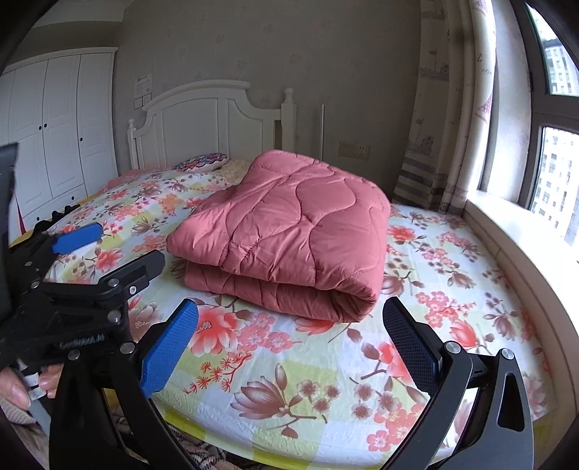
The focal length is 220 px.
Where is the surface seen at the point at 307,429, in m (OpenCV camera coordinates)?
(0.017, 0.170, 0.143)

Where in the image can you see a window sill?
[513, 224]

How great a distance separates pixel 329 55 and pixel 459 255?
132.5cm

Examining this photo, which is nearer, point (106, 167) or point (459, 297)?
point (459, 297)

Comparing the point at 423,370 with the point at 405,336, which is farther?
the point at 405,336

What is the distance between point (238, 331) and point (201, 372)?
2.75 inches

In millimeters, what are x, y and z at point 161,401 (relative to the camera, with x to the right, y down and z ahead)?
(-129, 166, 152)

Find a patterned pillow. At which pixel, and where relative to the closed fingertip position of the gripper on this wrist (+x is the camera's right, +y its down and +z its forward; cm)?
[203,161], offset (-53.5, -52.0, 112.8)

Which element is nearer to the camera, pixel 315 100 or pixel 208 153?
pixel 315 100

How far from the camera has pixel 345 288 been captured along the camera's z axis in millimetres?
200

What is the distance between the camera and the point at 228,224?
0.22 m

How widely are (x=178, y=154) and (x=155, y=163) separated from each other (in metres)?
0.30

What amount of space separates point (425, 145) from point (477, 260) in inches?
30.26

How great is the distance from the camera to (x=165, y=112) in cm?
141.2

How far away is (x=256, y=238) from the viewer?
0.687ft

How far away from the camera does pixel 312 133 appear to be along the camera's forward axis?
4.279ft

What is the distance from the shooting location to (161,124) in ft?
4.83

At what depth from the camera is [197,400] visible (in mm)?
162

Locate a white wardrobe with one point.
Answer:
[54,127]

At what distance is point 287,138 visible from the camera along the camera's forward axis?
4.366 feet

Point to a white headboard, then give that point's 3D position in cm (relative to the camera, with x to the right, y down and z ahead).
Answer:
(203,119), at (-63.5, -88.3, 139.4)
